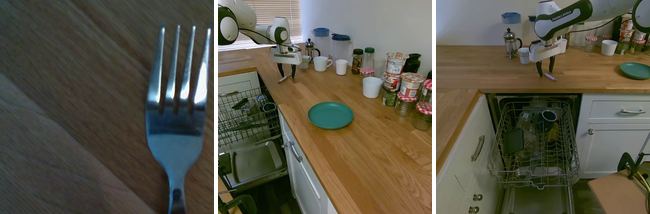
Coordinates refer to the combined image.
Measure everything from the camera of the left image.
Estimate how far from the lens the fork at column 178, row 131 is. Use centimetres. ~14.8cm
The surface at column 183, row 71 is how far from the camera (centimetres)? ~15.1cm
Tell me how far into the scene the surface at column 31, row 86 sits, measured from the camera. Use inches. ~6.1in
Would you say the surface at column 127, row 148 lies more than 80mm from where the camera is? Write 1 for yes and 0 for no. 1
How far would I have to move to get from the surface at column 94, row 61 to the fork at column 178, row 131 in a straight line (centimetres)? ~5.3cm
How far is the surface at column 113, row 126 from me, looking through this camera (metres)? ~0.152m
